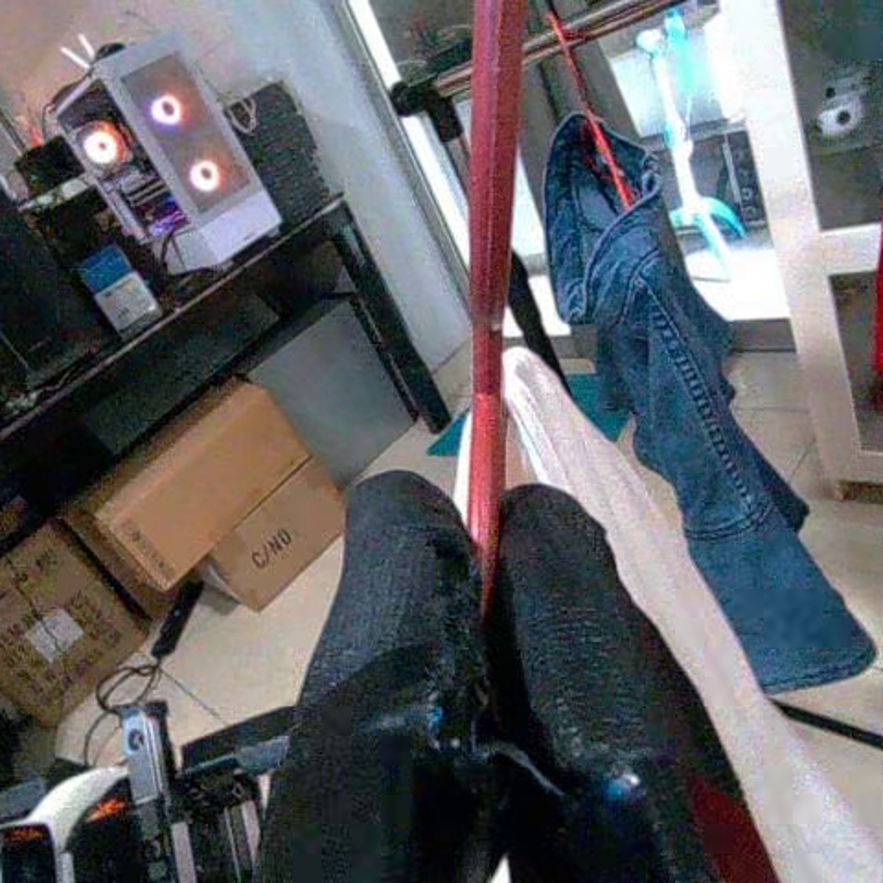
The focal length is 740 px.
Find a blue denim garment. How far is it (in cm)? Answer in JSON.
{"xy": [617, 265], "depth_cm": 47.5}
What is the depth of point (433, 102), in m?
0.61
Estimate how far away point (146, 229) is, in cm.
148.8
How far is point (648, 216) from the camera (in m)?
0.48
